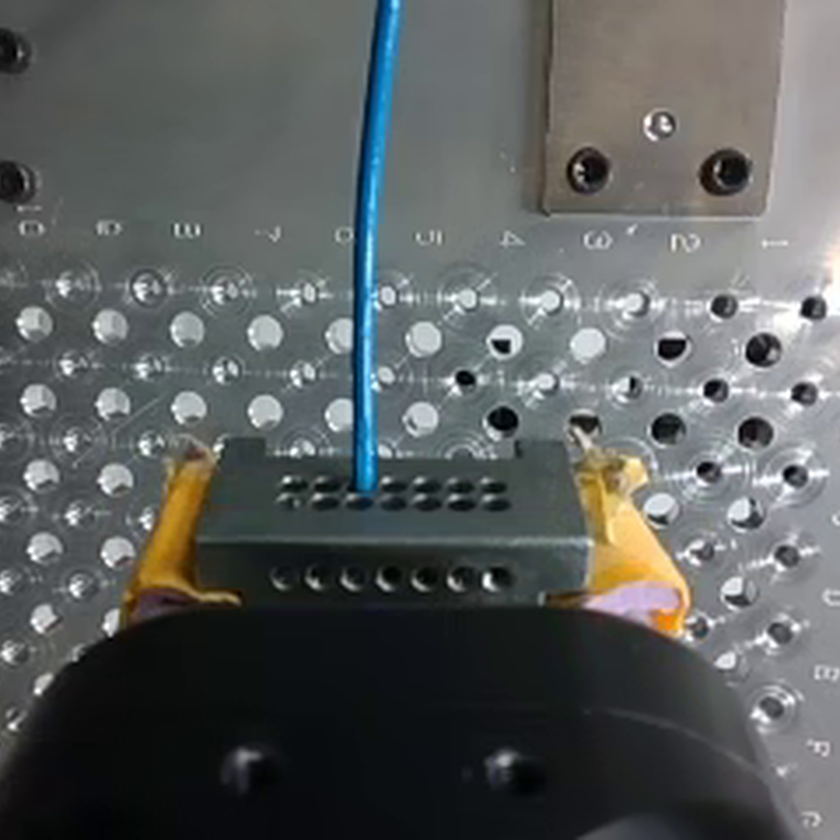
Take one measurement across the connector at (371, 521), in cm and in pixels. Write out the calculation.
Actual size ≈ 4.2 cm
Opposite edges: (197, 521), (586, 521)
Size in the image = 586 − 197 = 389 px
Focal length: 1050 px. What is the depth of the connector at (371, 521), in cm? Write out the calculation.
Distance from the camera = focal length × actual size / size in the image = 1050 × 4.2 / 389 = 11.3 cm
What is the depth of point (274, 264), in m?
0.262
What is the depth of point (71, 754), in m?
0.074
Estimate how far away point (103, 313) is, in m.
0.269
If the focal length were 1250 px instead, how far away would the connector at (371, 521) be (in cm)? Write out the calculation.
Distance from the camera = focal length × actual size / size in the image = 1250 × 4.2 / 389 = 13.5 cm
